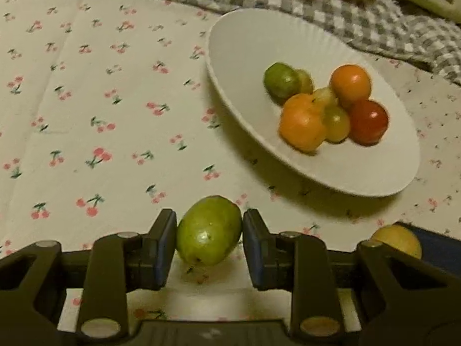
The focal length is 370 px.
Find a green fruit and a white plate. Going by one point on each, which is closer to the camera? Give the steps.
Green fruit: at (208, 233), depth ≈ 15.0 cm
White plate: at (246, 41), depth ≈ 32.3 cm
Comparison: 15.0 < 32.3
Closer: green fruit
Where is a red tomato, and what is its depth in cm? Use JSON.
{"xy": [366, 116], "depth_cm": 29.6}
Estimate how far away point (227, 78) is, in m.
0.27
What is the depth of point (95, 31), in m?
0.32
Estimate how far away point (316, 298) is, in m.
0.07
